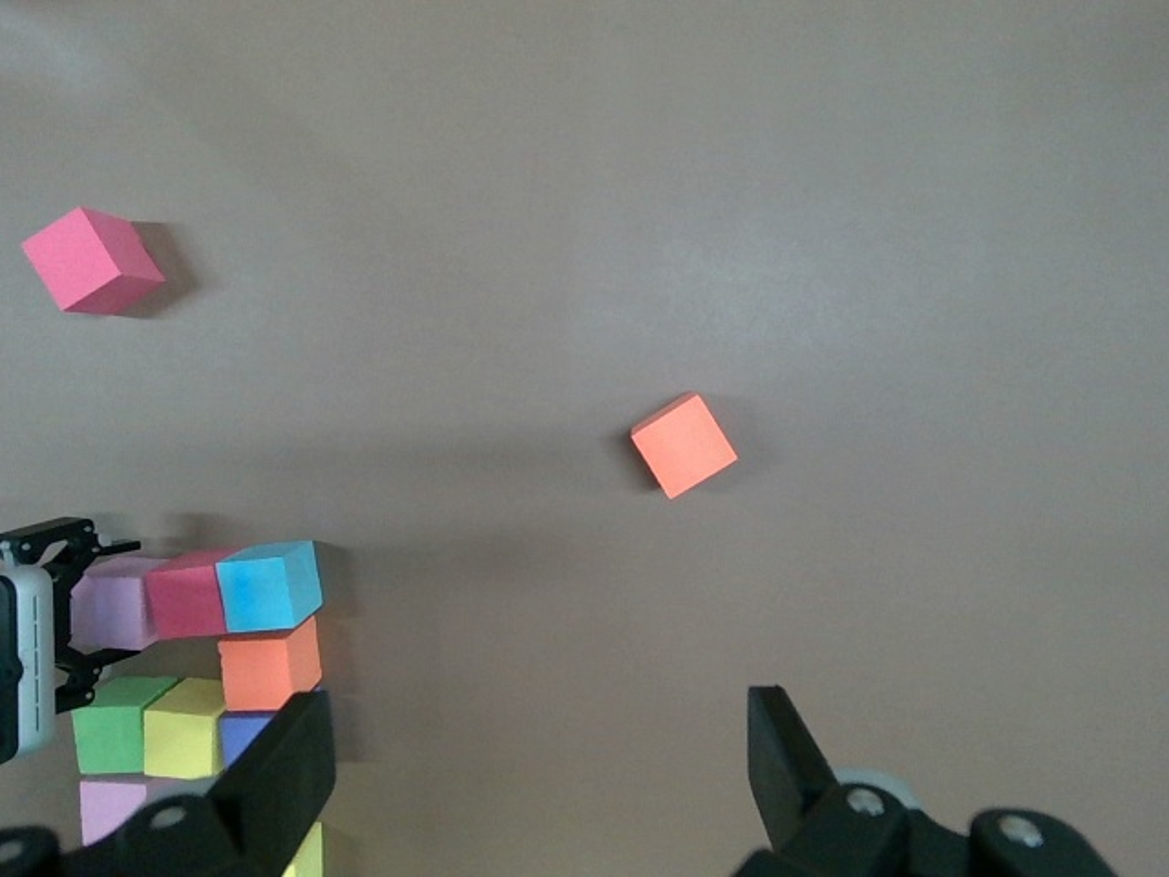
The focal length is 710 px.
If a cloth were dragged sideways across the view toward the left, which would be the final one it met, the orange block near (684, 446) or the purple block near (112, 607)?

the purple block

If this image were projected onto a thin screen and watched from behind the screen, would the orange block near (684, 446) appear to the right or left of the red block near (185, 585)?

left

